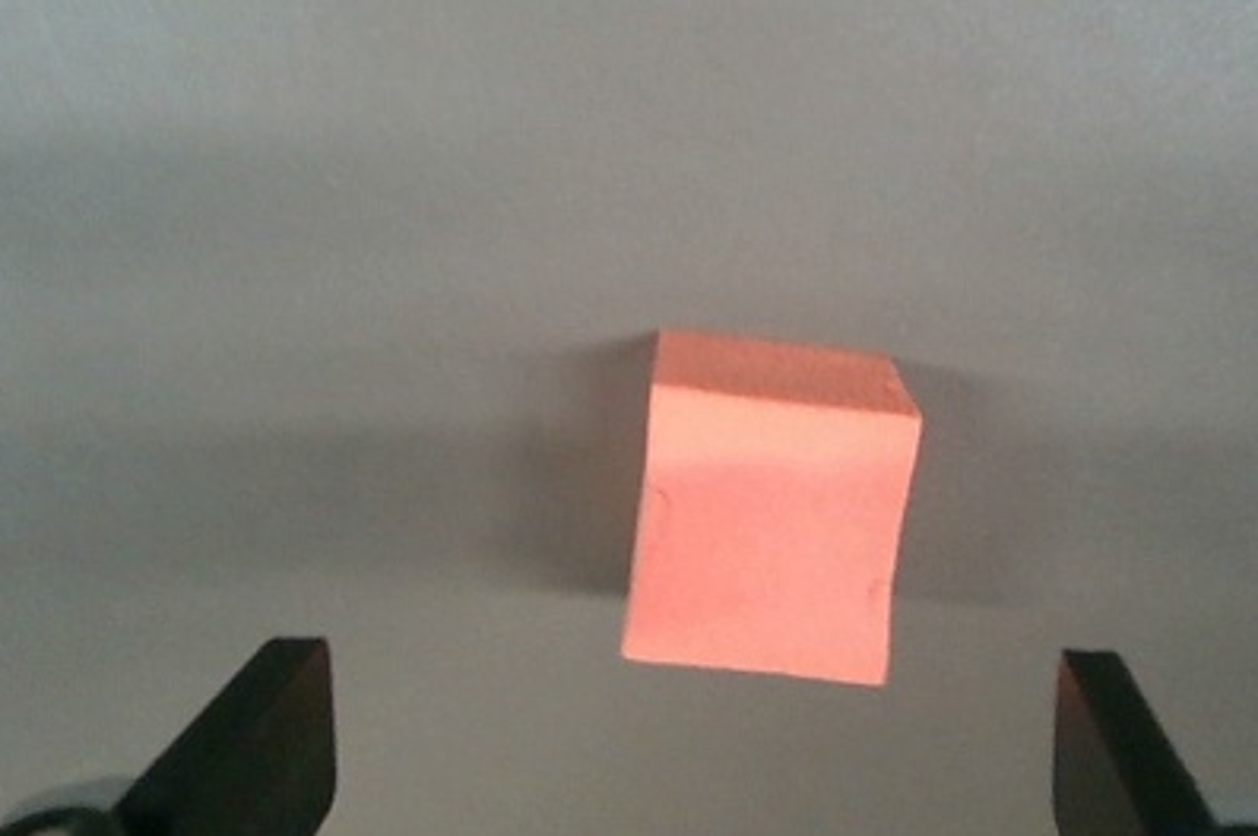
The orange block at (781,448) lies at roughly 261 mm from the camera.
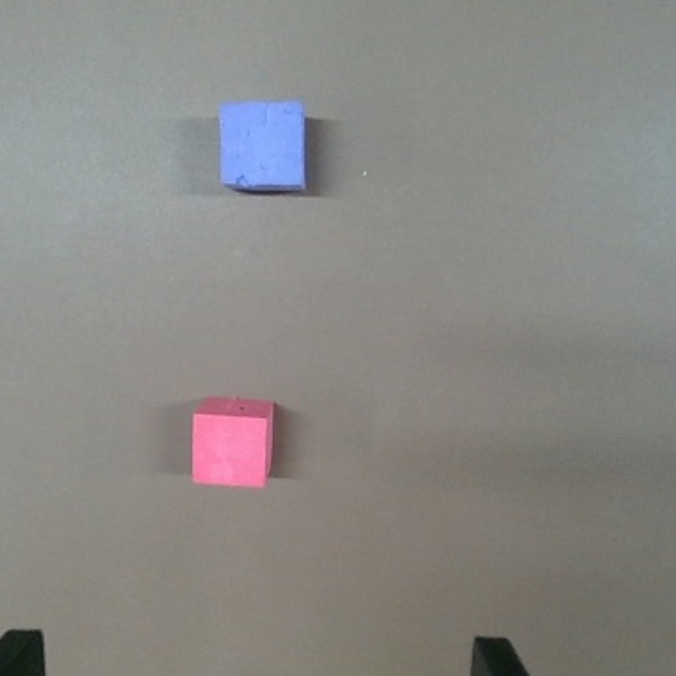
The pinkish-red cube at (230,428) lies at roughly 578 mm from the camera.
